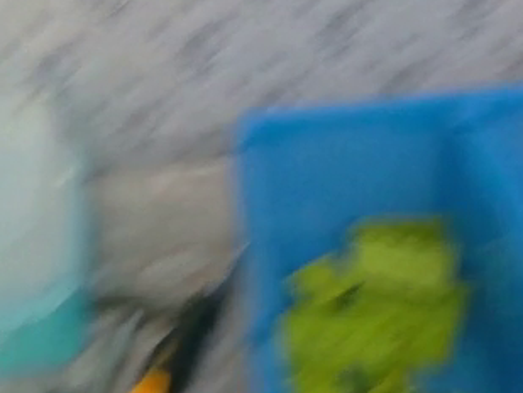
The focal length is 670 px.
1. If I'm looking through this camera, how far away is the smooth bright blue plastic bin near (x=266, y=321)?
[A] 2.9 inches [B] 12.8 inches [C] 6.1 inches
B
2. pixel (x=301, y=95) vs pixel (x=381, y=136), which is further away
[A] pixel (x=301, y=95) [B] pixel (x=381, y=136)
A
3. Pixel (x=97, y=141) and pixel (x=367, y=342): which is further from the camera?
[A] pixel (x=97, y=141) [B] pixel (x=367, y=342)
A
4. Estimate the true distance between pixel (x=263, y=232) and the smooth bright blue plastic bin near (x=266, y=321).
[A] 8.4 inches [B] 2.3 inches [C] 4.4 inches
B
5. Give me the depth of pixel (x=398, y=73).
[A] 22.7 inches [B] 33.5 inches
A
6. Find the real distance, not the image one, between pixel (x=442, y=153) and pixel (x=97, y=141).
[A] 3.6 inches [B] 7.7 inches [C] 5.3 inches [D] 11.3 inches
D
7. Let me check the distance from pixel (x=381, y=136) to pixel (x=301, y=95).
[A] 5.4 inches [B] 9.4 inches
A
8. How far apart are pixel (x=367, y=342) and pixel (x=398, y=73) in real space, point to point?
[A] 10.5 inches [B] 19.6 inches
A
